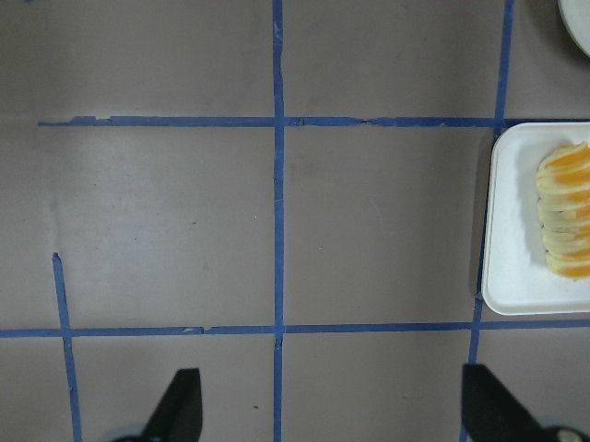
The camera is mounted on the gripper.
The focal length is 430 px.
### Is it the case that the surface at column 148, row 425 is closer to the camera than the surface at column 62, row 218?
Yes

### How far is the surface at column 476, row 412 from where the picture was taken? Roughly is fine.
Around 134 millimeters

### Estimate the distance from the camera to the surface at column 379, row 367. Roughly is fine.
Around 527 millimeters

### Distance between the surface at column 148, row 425 and the surface at column 379, row 367 please
Roughly is fine.
Around 456 millimeters

### How far from the camera would you say the surface at column 487, row 87 is? Roughly is fine.
Around 458 millimeters

### Along the viewing direction, how far away is the surface at column 340, row 263? Roughly is fine.
Around 495 millimeters

### What depth does the camera see the surface at column 375, row 208 at? Roughly is fine.
Around 482 millimeters

